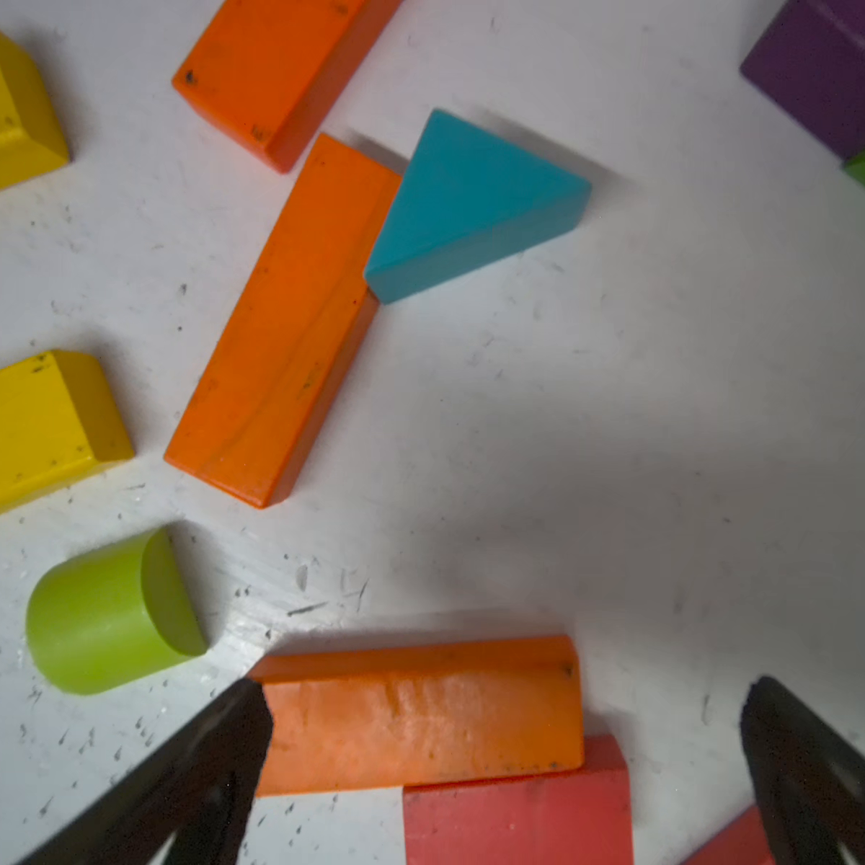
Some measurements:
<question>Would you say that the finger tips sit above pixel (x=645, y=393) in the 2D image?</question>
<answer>No.</answer>
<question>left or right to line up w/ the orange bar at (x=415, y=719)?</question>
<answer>Aligning the TCP with the orange bar at (x=415, y=719) requires a shift to the left.</answer>
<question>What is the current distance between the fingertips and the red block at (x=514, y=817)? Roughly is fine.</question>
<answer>The red block at (x=514, y=817) sits 6 centimeters from the gripper's fingertips.</answer>
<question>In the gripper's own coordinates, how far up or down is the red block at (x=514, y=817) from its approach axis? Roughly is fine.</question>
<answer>The gripper's vertical error to the red block at (x=514, y=817), expressed in its own frame, is 6 centimeters down.</answer>
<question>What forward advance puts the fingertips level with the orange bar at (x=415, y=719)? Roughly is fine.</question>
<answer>Along the gripper's pointing direction, the orange bar at (x=415, y=719) lies ahead of the fingertips by 2 centimeters.</answer>
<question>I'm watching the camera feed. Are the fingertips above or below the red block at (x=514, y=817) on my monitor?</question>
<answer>The fingertips appear above the red block at (x=514, y=817) in the shot.</answer>
